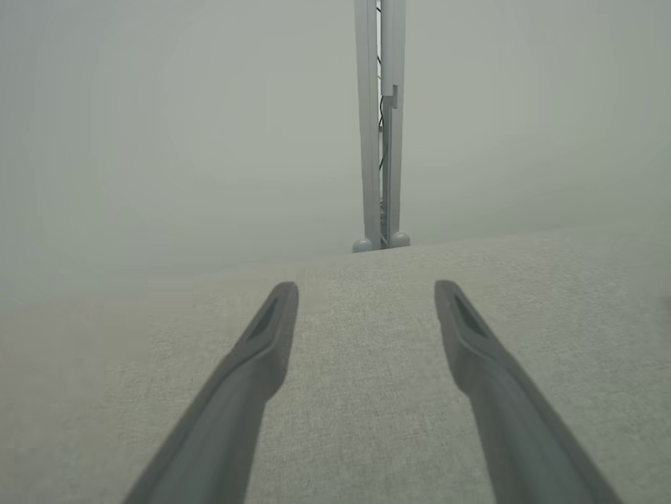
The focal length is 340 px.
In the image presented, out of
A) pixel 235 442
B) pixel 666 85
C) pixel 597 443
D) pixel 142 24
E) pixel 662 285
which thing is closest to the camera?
pixel 235 442

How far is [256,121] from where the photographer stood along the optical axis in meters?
0.559

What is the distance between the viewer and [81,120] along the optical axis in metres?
0.542

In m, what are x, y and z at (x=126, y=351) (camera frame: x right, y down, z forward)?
(-0.154, 0.074, 0.264)

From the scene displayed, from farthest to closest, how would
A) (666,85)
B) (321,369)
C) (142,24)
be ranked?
(666,85) > (142,24) > (321,369)

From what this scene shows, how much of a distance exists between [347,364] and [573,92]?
65.0cm

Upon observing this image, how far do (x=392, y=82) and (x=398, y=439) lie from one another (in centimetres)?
53.8

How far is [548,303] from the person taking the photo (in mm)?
253

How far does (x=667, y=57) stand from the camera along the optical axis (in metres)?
0.545

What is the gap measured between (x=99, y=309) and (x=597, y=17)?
31.67 inches

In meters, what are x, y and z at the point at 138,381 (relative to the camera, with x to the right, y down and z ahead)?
(-0.131, 0.086, 0.235)

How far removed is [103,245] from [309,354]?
0.564 m

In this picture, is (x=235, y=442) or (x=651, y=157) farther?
(x=651, y=157)

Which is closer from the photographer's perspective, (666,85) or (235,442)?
(235,442)

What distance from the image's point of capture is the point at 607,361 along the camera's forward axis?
0.196 metres

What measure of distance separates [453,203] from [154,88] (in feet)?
1.743

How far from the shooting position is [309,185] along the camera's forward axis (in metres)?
0.614

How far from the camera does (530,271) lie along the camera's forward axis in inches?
11.74

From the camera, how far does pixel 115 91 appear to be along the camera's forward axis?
0.527 metres

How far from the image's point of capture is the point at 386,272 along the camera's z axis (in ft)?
1.071

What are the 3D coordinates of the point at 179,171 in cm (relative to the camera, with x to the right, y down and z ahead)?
(-25.2, -13.1, 58.7)

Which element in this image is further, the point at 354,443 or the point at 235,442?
the point at 354,443

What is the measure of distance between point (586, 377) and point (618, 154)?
26.04 inches
